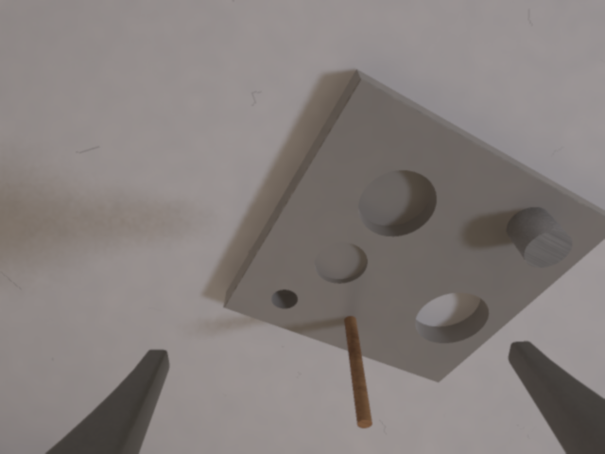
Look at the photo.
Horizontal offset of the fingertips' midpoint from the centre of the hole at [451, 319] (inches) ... 3.8 inches
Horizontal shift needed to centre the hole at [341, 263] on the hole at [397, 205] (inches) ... 1.5 inches
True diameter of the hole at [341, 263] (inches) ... 0.9 inches
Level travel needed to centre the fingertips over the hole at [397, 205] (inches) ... 1.2 inches
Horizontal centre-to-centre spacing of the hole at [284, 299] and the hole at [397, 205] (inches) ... 2.8 inches
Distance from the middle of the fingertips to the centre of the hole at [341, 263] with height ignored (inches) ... 1.4 inches
